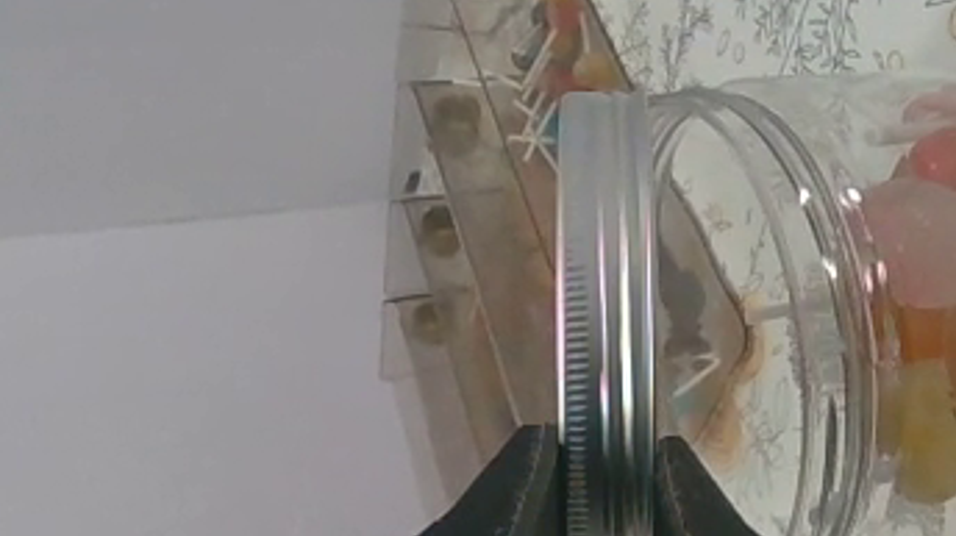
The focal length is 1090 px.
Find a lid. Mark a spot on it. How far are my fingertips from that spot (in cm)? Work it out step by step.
Where the fingertips would meet: pixel (601, 456), depth: about 14.9 cm
Lid: pixel (607, 315), depth: about 13.6 cm
Ahead = object depth - fingertip depth = 13.6 - 14.9 = -1.3 cm
Right of the fingertips: about 0.1 cm
Down from the fingertips: about -1.9 cm
Total distance = sqrt(ahead^2 + right^2 + down^2) = sqrt((-1.3)^2 + 0.1^2 + (-1.9)^2) = 2.3 cm
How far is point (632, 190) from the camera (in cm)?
14.0
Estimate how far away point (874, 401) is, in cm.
15.7
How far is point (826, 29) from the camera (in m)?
0.299
